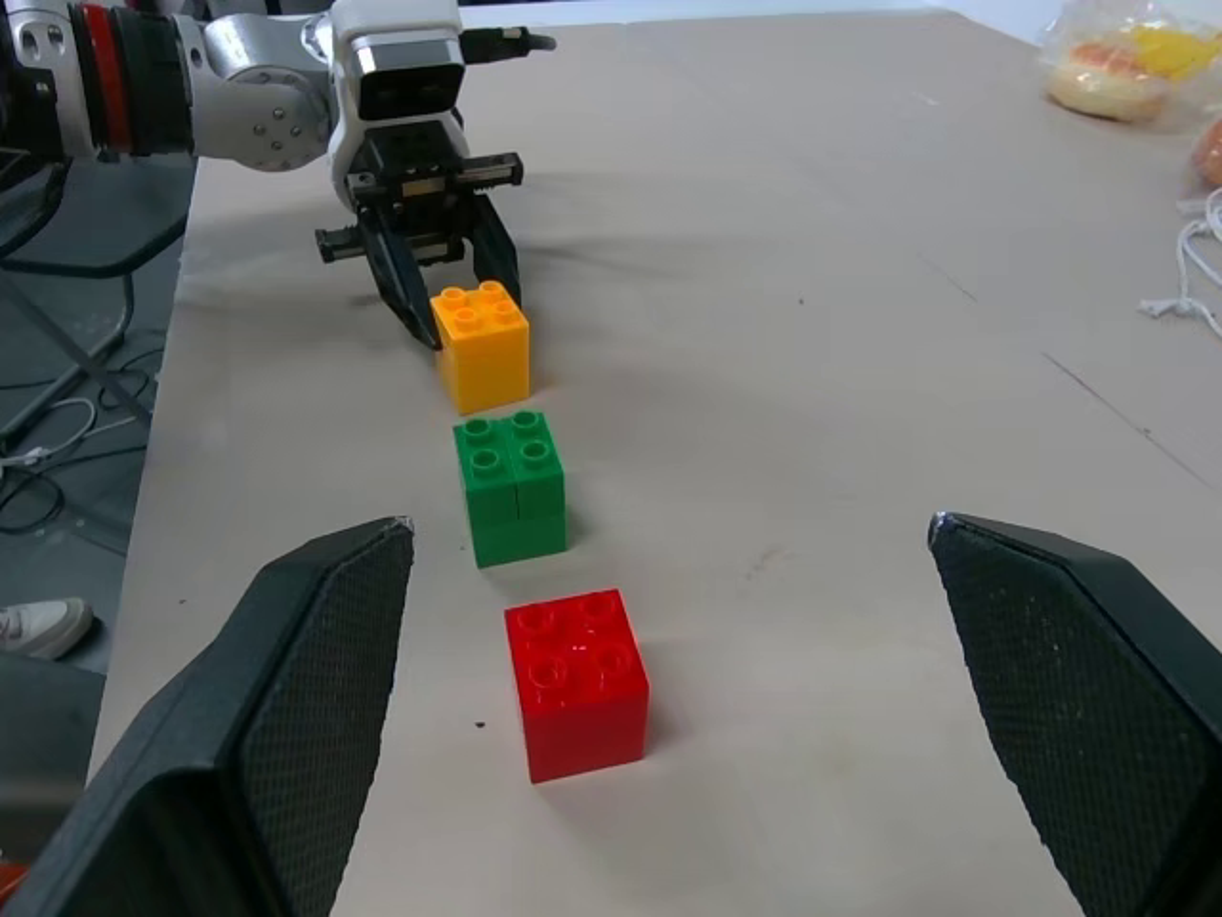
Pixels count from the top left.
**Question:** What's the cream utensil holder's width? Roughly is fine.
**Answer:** No cream utensil holder in view, so I can't say.

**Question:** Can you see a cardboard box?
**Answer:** no

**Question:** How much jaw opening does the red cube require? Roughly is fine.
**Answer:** It's about 3 centimetres across.

